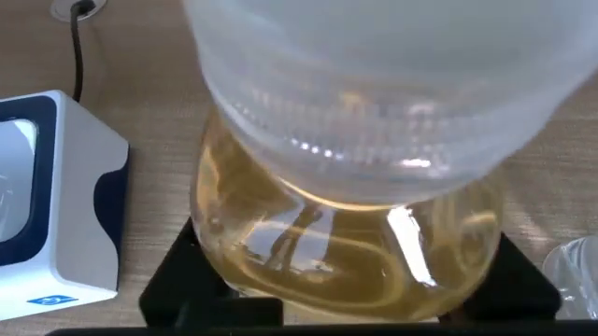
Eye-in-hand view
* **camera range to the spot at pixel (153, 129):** 21.8 cm
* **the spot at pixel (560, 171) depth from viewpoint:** 17.7 cm
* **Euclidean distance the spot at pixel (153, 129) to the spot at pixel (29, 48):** 17.5 cm
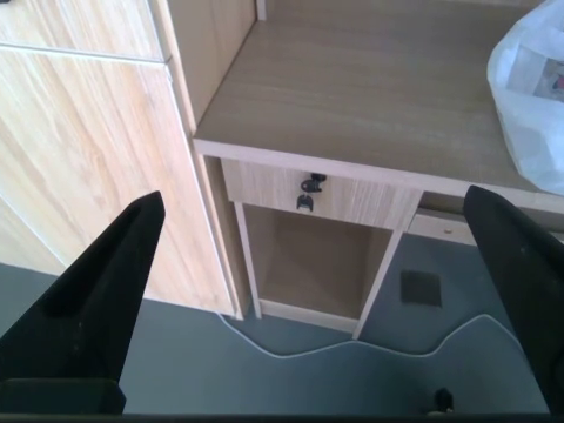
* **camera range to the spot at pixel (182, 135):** 53.1 cm
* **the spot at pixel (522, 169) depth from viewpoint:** 47.6 cm
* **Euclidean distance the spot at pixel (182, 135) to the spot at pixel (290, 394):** 76.9 cm
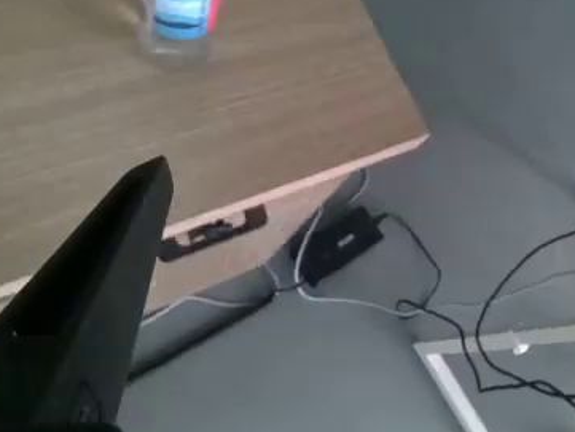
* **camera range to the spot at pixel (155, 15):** 34.4 cm
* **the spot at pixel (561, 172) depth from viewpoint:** 142.6 cm
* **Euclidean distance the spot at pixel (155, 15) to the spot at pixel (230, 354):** 82.0 cm
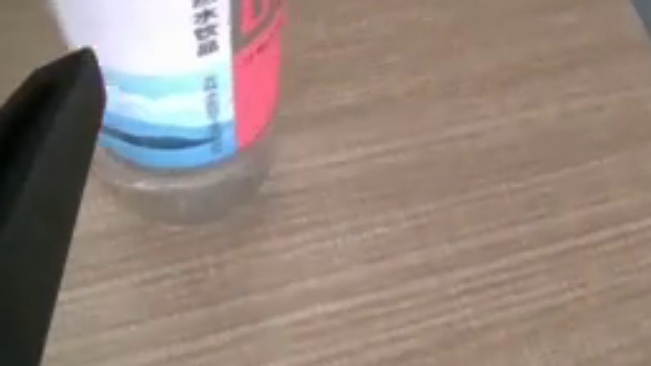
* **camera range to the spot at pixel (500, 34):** 28.3 cm
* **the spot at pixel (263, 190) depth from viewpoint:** 25.1 cm
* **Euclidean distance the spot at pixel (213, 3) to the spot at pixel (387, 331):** 11.6 cm
